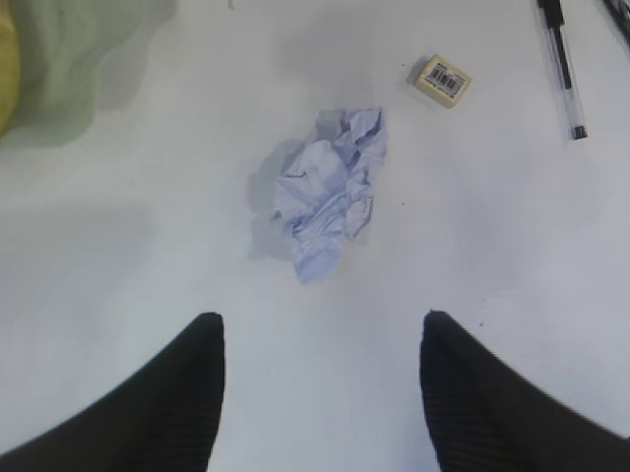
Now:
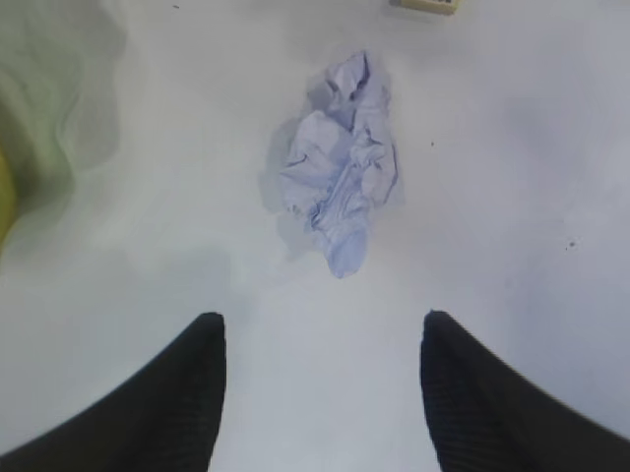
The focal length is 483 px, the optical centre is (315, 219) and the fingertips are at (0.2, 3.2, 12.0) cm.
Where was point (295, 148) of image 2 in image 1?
[298, 164]
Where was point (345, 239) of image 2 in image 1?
[317, 253]
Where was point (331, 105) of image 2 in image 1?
[337, 141]
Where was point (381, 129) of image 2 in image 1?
[376, 175]
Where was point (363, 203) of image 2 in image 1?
[342, 229]
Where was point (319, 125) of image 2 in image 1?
[324, 152]
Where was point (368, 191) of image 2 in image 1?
[350, 221]
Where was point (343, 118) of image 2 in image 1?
[343, 155]
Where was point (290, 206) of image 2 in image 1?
[275, 210]
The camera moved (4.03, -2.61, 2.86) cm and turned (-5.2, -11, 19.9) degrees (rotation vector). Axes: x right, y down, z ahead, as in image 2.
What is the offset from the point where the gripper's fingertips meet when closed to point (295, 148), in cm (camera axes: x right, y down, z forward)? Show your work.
In image 1: (298, 164)
Lens distortion: small
With the camera's turn undone = (298, 164) rotated by (5.2, 11, -19.9) degrees = (364, 112)
Shift in x = 364 - 295 = 69 px
Pixels from centre = 364 - 315 = 49 px
Depth = (focal length * move right - pixels from centre * move ahead) / shift = (483 * 4.03 - 49 * 2.86) / 69 = (1946.49 - 140.14) / 69 = 1806.35 / 69 = 26.2 cm
Right of the camera = (x - centre x) * depth / focal length = (295 - 315) * 26.2 / 483 = -1.1 cm
Down from the camera = (y - centre y) * depth / focal length = (148 - 219) * 26.2 / 483 = -3.9 cm
Offset = (right, down, depth) - fingertips = (-1.1, -3.9, 26.2) - (0.2, 3.2, 12.0) = (-1.3, -7.1, 14.2) cm
Between the fingers? no
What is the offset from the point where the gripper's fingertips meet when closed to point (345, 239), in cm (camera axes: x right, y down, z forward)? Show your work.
In image 1: (317, 253)
Lens distortion: small
With the camera's turn undone = (317, 253) rotated by (5.2, 11, -19.9) degrees = (413, 191)
Shift in x = 413 - 345 = 68 px
Pixels from centre = 413 - 315 = 98 px
Depth = (focal length * move right - pixels from centre * move ahead) / shift = (483 * 4.03 - 98 * 2.86) / 68 = (1946.49 - 280.28) / 68 = 1666.21 / 68 = 24.5 cm
Right of the camera = (x - centre x) * depth / focal length = (345 - 315) * 24.5 / 483 = 1.5 cm
Down from the camera = (y - centre y) * depth / focal length = (239 - 219) * 24.5 / 483 = 1.0 cm
Offset = (right, down, depth) - fingertips = (1.5, 1.0, 24.5) - (0.2, 3.2, 12.0) = (1.3, -2.2, 12.5) cm
Between the fingers? no
